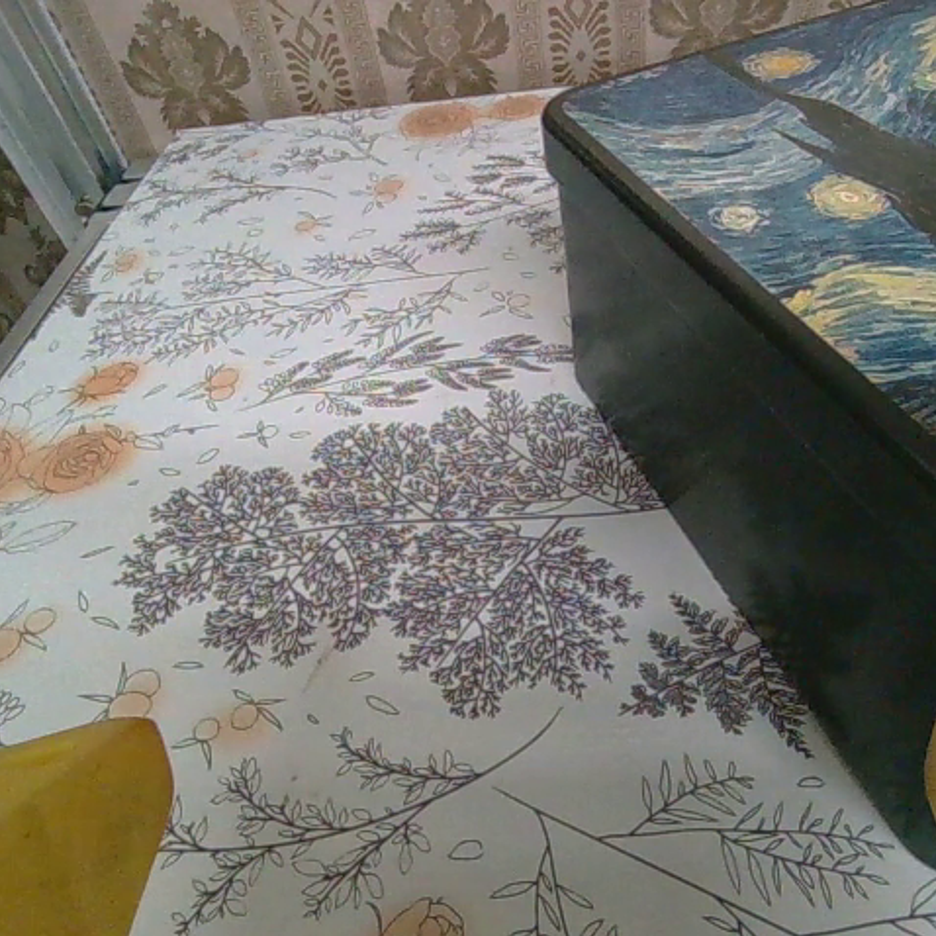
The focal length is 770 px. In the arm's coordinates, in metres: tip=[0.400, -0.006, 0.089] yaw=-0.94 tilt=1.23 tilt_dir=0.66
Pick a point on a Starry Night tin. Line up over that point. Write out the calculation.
Starry Night tin: pixel (858, 230)
Spot straight below the gripper: (585, 913)
Gap right in the picture ≈ 0.060 m
Gap up in the picture ≈ 0.086 m
Picture right, in the arm's axes = (cos(yaw), sin(yaw)) = (cos(-0.94), sin(-0.94)) = (0.590, -0.808)
Picture up, in the arm's axes = (-sin(yaw), cos(yaw)) = (0.808, 0.590)
Move = gap right × picture right + gap up × picture up = 0.060 × (0.590, -0.808) + 0.086 × (0.808, 0.590) = (0.105, 0.002) m
New position = tip + move = (0.400, -0.006) + (0.105, 0.002) = (0.505, -0.004) m
Length of the move = √(0.105² + 0.002²) = 0.105 m
Already lined up (within 0.02 m)? 0.105 ≥ 0.02, so no
